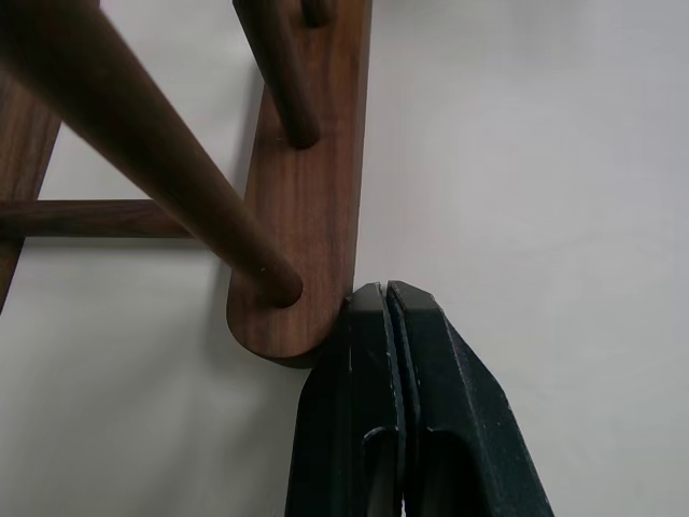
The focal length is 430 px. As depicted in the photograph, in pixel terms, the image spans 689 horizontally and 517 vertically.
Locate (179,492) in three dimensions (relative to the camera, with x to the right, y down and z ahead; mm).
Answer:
(-34, 49, 88)

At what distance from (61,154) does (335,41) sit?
0.088m

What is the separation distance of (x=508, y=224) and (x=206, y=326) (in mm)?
79

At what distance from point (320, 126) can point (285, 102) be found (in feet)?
0.043

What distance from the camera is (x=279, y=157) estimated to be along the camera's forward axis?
0.102m

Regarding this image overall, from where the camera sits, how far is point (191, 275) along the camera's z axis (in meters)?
0.107

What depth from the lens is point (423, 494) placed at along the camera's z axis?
2.39 inches

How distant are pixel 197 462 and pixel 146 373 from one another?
0.081 feet

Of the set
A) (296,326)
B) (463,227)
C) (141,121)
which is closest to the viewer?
(141,121)

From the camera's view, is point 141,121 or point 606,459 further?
point 606,459

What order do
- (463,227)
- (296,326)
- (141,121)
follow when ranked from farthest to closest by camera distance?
(463,227)
(296,326)
(141,121)

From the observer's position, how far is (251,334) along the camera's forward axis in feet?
0.290

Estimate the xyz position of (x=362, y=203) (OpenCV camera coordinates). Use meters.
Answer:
(0.005, -0.015, 0.110)

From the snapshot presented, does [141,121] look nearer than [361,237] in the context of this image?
Yes

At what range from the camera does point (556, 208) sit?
0.107 m

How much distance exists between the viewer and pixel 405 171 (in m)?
0.112

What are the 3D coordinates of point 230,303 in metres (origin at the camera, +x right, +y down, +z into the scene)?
(-0.024, 0.009, 0.092)

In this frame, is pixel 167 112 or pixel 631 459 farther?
pixel 631 459

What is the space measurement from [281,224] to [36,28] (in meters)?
0.061

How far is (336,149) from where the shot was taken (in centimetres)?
10.0

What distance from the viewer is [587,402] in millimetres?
90

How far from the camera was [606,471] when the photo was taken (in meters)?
0.085

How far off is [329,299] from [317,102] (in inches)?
2.00
